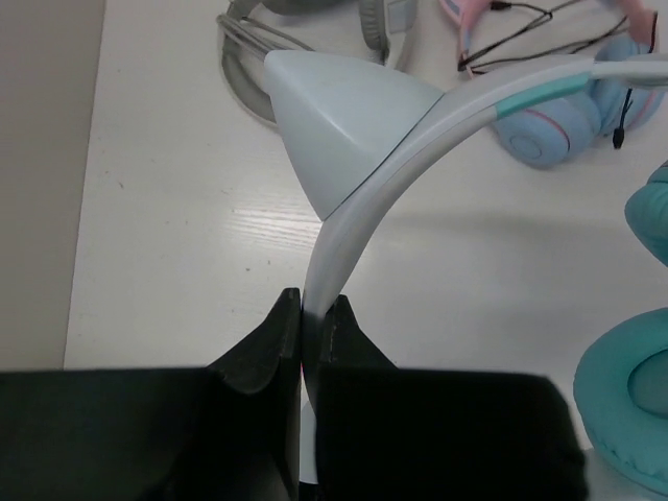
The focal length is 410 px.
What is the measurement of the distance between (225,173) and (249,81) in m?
0.103

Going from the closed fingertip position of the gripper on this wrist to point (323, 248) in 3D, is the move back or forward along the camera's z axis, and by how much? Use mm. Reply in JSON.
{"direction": "back", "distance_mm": 28}

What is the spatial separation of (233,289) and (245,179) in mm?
126

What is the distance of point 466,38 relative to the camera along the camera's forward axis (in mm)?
401

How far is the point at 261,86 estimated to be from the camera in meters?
0.455

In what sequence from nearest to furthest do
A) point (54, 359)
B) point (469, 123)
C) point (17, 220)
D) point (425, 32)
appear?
point (469, 123) → point (17, 220) → point (425, 32) → point (54, 359)

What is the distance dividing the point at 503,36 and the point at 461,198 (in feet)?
0.581

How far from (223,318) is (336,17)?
1.179 ft

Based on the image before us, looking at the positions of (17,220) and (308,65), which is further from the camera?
(17,220)

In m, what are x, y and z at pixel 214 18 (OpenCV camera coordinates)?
(-0.137, -0.271, 0.467)

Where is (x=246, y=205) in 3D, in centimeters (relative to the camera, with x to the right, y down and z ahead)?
(-9.8, -5.5, 46.2)

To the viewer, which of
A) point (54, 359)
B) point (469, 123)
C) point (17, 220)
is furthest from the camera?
point (54, 359)

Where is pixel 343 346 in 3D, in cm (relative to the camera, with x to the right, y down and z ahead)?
(0.2, 2.0, 9.1)

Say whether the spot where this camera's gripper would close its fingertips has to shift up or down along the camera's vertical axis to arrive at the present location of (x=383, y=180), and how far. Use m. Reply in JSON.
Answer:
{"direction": "up", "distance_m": 0.036}

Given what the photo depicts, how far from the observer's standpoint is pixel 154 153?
1.554 feet

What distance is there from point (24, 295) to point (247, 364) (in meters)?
0.452

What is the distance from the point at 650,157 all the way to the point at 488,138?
0.162m

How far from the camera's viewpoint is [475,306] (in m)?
0.434

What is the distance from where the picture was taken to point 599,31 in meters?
0.417

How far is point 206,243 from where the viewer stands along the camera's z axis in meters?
0.467

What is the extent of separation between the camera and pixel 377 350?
3.55 inches

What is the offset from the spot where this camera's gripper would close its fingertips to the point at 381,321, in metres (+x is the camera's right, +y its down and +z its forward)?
(0.058, 0.057, 0.296)

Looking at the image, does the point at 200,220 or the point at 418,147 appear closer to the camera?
the point at 418,147

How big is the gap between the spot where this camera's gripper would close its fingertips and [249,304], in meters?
0.327

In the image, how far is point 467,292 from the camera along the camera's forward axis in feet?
1.429

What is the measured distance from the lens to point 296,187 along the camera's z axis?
45.6 centimetres

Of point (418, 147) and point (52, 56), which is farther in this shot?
point (52, 56)
